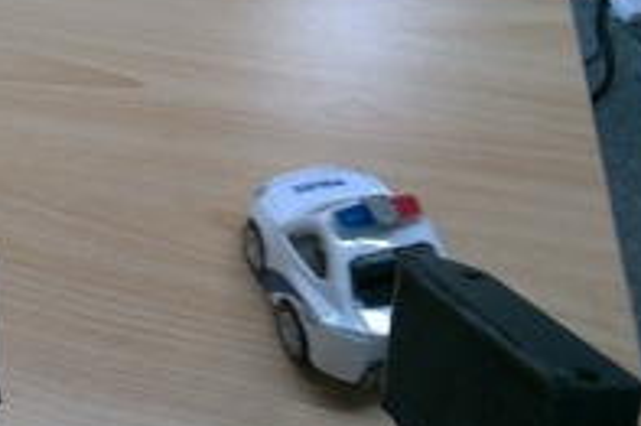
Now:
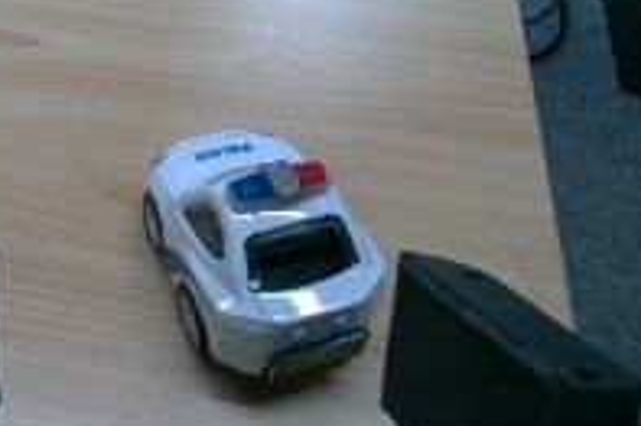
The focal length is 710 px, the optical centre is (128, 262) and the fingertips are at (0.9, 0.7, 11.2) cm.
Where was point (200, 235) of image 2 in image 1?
[304, 258]
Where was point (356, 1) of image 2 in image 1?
[427, 52]
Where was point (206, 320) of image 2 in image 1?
[309, 332]
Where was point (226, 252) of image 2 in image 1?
[330, 272]
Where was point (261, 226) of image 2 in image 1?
[362, 250]
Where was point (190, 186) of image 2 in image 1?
[293, 215]
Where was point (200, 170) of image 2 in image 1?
[300, 201]
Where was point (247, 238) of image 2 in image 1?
[351, 261]
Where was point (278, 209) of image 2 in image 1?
[375, 237]
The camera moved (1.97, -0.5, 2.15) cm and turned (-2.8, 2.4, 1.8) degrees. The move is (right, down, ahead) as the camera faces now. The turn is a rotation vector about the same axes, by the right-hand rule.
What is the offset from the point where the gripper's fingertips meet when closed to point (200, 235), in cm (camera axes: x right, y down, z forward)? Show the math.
Match in image 1: (304, 258)
Lens distortion: small
Corrected for the turn = (304, 258) rotated by (2.8, -2.4, -1.8) degrees = (272, 218)
Shift in x = 272 - 200 = 72 px
Pixels from centre = 272 - 128 = 144 px
Depth = (focal length * move right - pixels from centre * move ahead) / shift = (710 * 1.97 - 144 * 2.15) / 72 = (1398.7 - 309.6) / 72 = 1089.1 / 72 = 15.1 cm
Right of the camera = (x - centre x) * depth / focal length = (200 - 128) * 15.1 / 710 = 1.5 cm
Down from the camera = (y - centre y) * depth / focal length = (235 - 262) * 15.1 / 710 = -0.6 cm
From the fingertips = (right, down, depth) - fingertips = (1.5, -0.6, 15.1) - (0.9, 0.7, 11.2) = (0.6, -1.3, 3.9) cm
Between the fingers? no
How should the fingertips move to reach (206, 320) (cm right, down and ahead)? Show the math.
Match in image 1: (309, 332)
Lens distortion: small
Corrected for the turn = (309, 332) rotated by (2.8, -2.4, -1.8) degrees = (279, 291)
Shift in x = 279 - 206 = 73 px
Pixels from centre = 279 - 128 = 151 px
Depth = (focal length * move right - pixels from centre * move ahead) / shift = (710 * 1.97 - 151 * 2.15) / 73 = (1398.7 - 324.65) / 73 = 1074.05 / 73 = 14.7 cm
Right of the camera = (x - centre x) * depth / focal length = (206 - 128) * 14.7 / 710 = 1.6 cm
Down from the camera = (y - centre y) * depth / focal length = (320 - 262) * 14.7 / 710 = 1.2 cm
From the fingertips = (right, down, depth) - fingertips = (1.6, 1.2, 14.7) - (0.9, 0.7, 11.2) = (0.7, 0.5, 3.5) cm
Between the fingers? no
